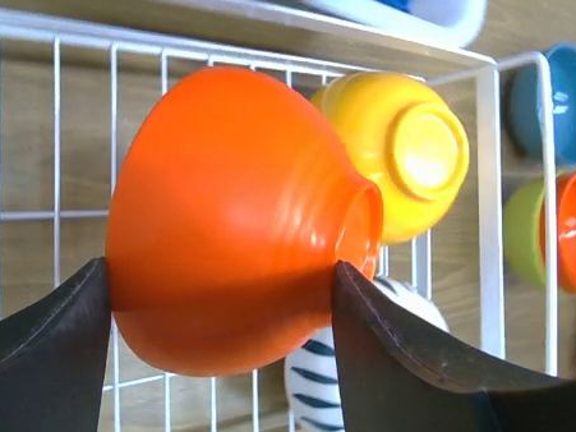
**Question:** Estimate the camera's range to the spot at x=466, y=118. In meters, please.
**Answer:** 0.469 meters

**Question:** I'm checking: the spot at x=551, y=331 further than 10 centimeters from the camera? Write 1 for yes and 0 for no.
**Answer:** 1

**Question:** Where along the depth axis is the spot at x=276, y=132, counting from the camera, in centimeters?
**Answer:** 14.5 centimeters

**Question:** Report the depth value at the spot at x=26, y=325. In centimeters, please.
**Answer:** 9.2 centimeters

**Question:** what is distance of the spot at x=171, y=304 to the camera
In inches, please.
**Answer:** 5.3 inches

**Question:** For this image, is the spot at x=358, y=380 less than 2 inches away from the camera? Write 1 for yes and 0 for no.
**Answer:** 0

